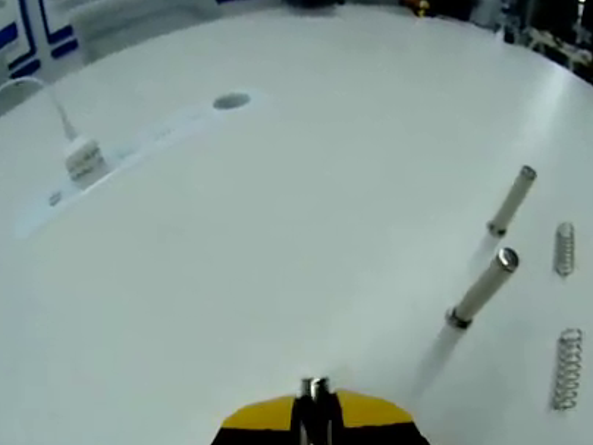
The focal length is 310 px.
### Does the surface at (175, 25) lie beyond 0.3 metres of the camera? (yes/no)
yes

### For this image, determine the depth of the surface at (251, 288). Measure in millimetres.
about 170 millimetres

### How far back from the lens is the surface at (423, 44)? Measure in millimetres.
about 595 millimetres

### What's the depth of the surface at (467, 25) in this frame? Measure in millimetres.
about 1105 millimetres

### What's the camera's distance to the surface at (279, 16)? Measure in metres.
about 0.765 metres

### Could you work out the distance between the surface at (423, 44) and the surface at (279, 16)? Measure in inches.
about 16.6 inches

